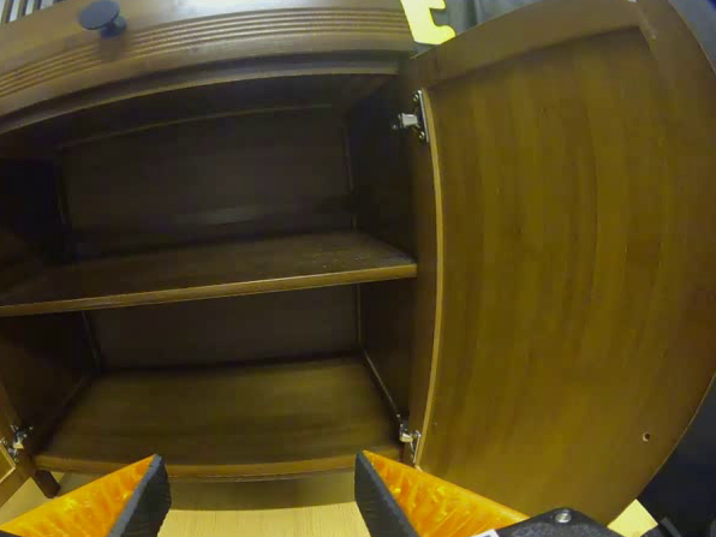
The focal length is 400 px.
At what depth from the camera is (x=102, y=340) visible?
0.63 m

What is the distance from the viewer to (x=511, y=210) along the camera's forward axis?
0.830ft

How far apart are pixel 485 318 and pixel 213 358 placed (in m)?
0.57

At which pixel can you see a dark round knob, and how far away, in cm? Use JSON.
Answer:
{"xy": [102, 13], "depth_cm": 20.3}

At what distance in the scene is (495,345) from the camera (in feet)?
0.95

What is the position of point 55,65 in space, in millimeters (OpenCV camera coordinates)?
(-267, -236, 234)

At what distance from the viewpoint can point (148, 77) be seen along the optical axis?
269 millimetres

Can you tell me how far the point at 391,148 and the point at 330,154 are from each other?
231 millimetres

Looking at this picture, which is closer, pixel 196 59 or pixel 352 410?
pixel 196 59

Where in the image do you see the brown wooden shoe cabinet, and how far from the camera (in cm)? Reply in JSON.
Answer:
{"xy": [207, 29], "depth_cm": 26.5}

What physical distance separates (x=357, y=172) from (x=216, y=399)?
483 millimetres

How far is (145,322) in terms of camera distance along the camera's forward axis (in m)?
0.65

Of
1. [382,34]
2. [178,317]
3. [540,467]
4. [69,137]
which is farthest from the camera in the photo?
[178,317]

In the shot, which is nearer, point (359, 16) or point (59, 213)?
point (359, 16)

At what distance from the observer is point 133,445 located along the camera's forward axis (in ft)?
1.43

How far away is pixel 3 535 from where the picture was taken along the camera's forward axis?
1.49 inches

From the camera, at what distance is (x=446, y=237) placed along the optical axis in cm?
34.6

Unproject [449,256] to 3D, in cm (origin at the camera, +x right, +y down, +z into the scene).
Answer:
(8.5, -1.3, 34.5)
